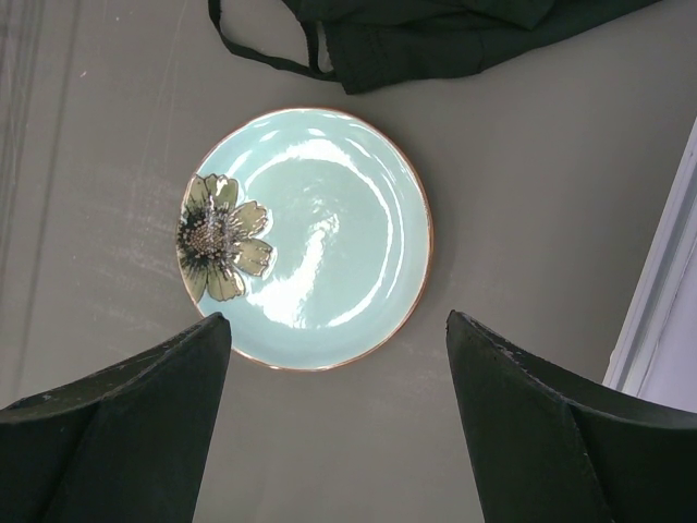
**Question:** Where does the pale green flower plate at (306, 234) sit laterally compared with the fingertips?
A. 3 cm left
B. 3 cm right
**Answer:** A. 3 cm left

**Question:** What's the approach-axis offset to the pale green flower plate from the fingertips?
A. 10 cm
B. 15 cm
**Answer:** B. 15 cm

